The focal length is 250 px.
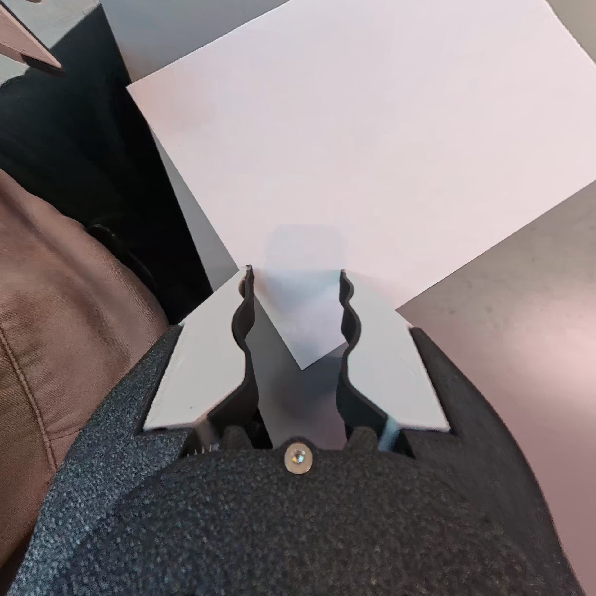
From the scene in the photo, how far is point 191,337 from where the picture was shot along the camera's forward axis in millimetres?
88

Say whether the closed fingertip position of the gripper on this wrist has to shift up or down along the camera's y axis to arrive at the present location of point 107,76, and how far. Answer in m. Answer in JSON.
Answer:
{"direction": "up", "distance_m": 0.188}

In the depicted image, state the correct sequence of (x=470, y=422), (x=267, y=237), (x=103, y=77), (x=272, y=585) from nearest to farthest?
(x=272, y=585) < (x=470, y=422) < (x=267, y=237) < (x=103, y=77)

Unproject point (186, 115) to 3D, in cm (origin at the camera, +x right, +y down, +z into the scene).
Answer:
(-7.4, -12.0, 16.5)

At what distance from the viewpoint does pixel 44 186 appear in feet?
0.741

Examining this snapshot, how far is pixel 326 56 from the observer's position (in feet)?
0.560

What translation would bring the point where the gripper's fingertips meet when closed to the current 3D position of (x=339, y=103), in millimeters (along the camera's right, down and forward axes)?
(28, -116, 14)

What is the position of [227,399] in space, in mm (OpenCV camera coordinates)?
(-19, 27, 67)

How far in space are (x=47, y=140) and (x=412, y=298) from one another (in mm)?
340

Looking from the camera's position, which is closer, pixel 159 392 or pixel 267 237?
pixel 159 392

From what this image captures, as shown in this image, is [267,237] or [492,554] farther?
[267,237]

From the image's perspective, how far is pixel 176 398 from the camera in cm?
6.8

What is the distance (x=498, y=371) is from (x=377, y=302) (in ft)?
0.338

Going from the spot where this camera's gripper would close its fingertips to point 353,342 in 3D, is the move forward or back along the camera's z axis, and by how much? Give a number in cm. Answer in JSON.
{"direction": "back", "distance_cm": 5.4}

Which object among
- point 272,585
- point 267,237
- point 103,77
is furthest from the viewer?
point 103,77

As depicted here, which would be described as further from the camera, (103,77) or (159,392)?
(103,77)

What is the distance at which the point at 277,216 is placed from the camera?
6.23 inches

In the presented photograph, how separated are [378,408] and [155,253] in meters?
0.243

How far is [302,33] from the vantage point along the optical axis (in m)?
0.172

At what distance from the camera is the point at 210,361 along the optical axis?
7.9 centimetres

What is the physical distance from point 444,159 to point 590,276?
116mm

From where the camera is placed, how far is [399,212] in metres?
0.159

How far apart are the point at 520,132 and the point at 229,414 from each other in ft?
0.785

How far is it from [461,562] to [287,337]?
0.383ft

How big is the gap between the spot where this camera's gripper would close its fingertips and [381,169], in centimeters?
8.9

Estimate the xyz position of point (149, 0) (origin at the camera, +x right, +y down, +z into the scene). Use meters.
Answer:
(-0.103, -0.206, 0.174)

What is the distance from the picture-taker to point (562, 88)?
17.0cm
